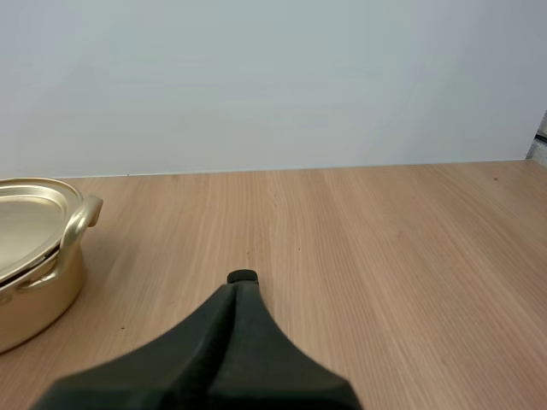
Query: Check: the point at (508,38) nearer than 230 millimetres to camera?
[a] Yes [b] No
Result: [b] No
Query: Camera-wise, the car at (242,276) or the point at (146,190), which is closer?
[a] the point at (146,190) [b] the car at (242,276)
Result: [b] the car at (242,276)
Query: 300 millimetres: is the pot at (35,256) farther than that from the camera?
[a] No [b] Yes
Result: [a] No
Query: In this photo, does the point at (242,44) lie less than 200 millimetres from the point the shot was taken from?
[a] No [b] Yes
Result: [a] No
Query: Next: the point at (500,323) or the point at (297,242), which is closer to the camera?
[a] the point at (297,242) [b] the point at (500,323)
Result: [b] the point at (500,323)
